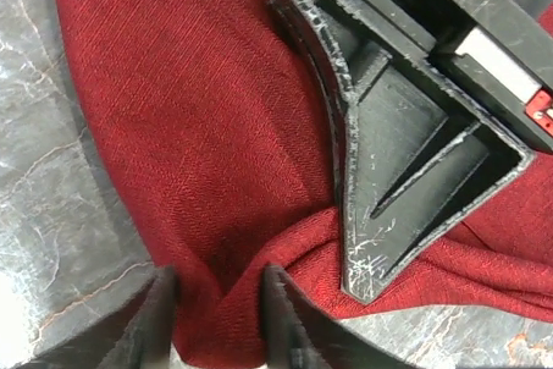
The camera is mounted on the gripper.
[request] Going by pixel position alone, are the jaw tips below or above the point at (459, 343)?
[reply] above
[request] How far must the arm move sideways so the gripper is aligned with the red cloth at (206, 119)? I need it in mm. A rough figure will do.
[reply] left: 4 millimeters
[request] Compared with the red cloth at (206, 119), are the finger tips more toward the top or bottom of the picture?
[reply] bottom
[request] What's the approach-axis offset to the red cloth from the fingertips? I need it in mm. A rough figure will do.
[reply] 64 millimeters
